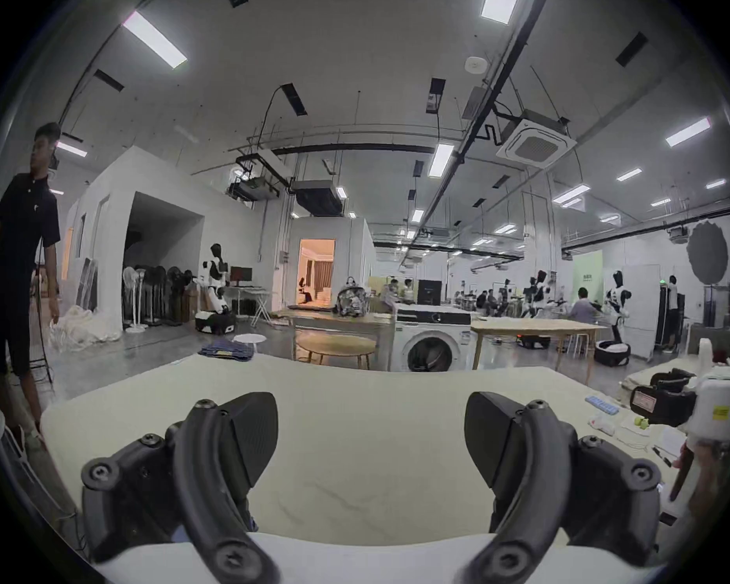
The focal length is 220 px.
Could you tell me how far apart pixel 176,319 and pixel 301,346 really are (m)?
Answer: 3.73
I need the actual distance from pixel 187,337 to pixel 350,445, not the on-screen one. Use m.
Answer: 3.67
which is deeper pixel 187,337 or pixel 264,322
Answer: pixel 264,322
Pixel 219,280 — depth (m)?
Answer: 3.43
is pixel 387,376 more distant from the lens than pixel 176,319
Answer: no
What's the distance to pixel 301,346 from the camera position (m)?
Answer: 1.91
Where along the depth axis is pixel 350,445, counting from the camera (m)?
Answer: 0.51
